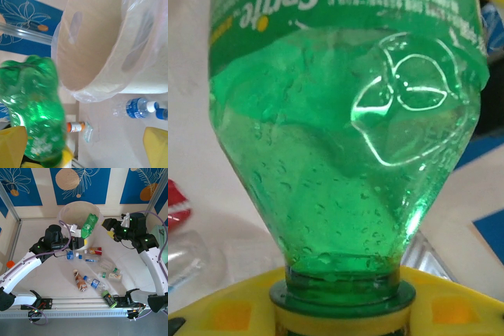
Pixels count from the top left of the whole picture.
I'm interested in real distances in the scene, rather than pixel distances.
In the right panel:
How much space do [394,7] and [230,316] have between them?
75mm

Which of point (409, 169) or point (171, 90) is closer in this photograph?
point (409, 169)

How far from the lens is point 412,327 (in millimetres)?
60

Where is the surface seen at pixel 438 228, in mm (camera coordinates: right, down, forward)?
(250, 147, 743)

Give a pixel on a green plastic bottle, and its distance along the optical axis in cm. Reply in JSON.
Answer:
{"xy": [346, 138], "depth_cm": 6.5}

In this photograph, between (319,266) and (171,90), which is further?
(171,90)

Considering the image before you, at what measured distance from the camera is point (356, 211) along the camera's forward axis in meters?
0.07

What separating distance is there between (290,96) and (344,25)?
18 mm

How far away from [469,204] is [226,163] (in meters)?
0.52

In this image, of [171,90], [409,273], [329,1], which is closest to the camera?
[329,1]

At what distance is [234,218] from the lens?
1.468 feet

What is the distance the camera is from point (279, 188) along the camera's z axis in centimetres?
7.2

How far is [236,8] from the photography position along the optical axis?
0.07 meters

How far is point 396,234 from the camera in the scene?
0.241 feet

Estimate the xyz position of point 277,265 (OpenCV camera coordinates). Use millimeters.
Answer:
(-75, 125, 390)

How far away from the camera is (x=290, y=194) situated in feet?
0.23

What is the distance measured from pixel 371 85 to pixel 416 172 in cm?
2.3

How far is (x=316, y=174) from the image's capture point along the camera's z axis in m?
0.07
